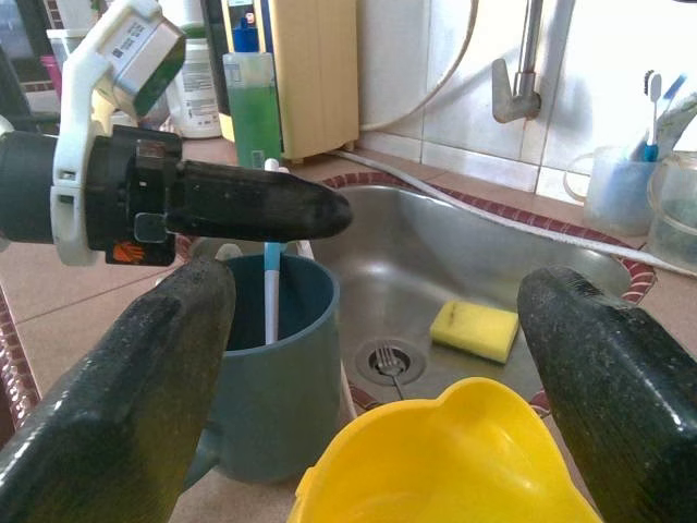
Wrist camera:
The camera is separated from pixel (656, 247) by 15.4 in.
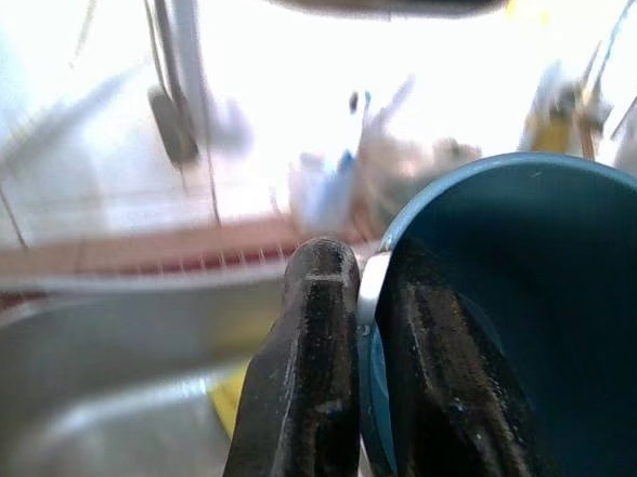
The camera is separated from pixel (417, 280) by 2.6 in.
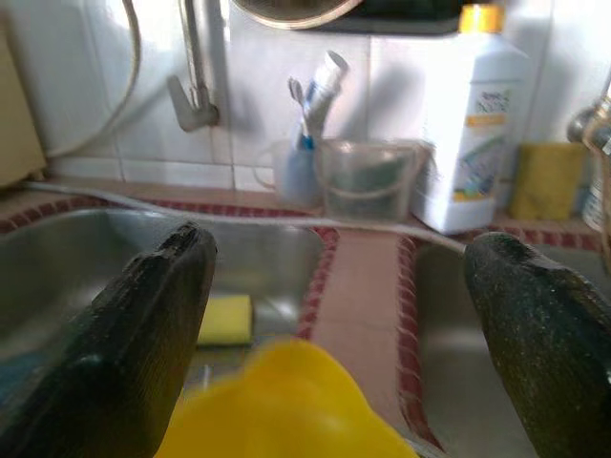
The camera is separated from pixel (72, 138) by 23.8 in.
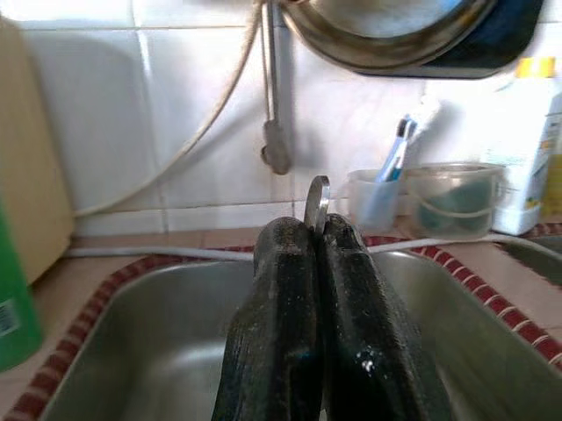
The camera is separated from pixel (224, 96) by 16.2 in.
